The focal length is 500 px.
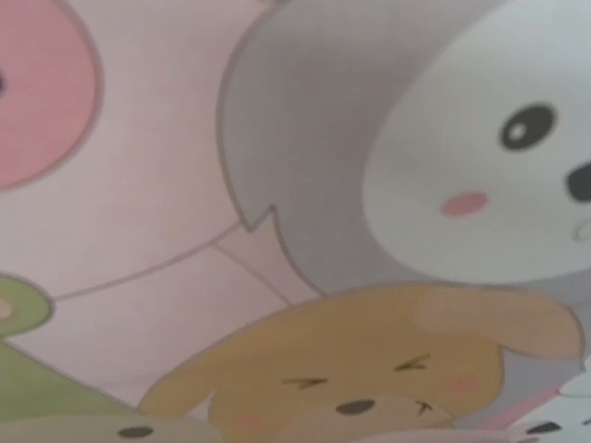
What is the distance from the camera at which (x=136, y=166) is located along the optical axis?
0.055 meters

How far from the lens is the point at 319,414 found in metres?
0.105

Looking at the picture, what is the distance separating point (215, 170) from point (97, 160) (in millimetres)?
13

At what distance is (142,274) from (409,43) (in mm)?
44

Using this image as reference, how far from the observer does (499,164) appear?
0.061m

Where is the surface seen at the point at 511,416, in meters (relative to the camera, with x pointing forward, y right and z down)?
(0.113, 0.048, 0.040)

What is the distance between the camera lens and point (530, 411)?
112 millimetres

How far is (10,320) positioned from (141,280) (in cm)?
2.1

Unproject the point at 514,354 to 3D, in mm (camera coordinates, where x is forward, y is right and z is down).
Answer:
(97, 42, 24)

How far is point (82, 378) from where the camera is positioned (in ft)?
0.292

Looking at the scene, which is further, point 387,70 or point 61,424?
point 61,424

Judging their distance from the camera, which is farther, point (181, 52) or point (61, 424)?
point (61, 424)

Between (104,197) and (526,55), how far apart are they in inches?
1.88

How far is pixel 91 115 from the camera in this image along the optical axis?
5.1 centimetres

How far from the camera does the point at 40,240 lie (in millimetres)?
61

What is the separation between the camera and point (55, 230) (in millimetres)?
60

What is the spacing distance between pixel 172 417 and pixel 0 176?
63 millimetres

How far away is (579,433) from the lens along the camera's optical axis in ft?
0.394

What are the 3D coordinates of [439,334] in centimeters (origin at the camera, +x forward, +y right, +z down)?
(9.0, 2.6, 1.9)

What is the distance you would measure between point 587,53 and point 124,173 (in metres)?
0.051
